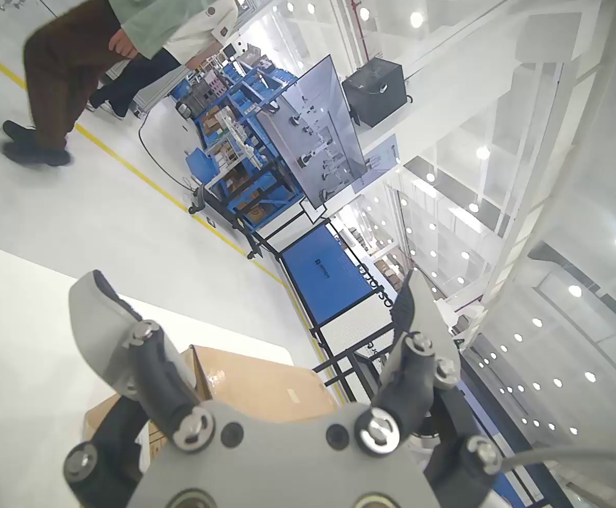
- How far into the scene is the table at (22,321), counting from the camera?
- Estimated at 22.7 centimetres.
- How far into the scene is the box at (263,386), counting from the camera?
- Estimated at 28.5 centimetres.
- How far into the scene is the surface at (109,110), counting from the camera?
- Estimated at 237.1 centimetres.
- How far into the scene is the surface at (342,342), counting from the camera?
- Estimated at 318.3 centimetres.
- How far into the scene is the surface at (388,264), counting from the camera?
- Estimated at 584.7 centimetres.
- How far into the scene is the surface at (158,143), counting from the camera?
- Estimated at 297.6 centimetres.
